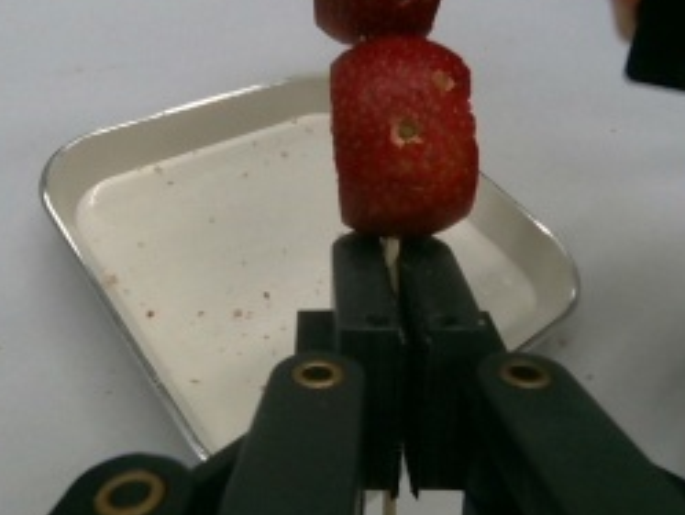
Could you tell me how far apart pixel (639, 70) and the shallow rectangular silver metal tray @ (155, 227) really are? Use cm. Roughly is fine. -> 16 cm
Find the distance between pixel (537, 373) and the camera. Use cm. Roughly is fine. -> 7 cm
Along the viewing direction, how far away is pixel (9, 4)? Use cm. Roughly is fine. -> 29 cm
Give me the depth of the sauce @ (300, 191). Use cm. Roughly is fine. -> not in view
